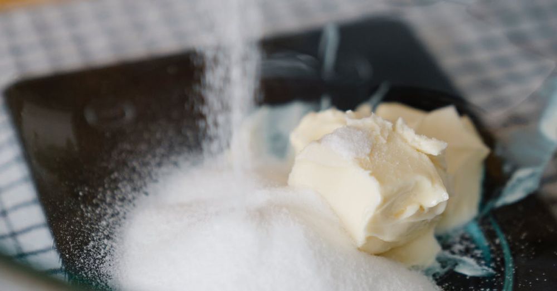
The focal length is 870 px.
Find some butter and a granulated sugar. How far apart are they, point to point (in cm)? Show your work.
Butter: at (374, 179), depth ≈ 31.3 cm
Granulated sugar: at (244, 239), depth ≈ 31.3 cm
Gap in the image plane ≈ 5.1 cm
Depth gap = 31.3 − 31.3 = 0.0 cm
Straight-line distance = √(gap in the image plane² + depth gap²) = √(5.1² + 0.0²) = 5.1 cm
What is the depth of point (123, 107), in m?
0.404
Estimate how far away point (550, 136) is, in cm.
38.7
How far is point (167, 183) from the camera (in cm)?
37.0
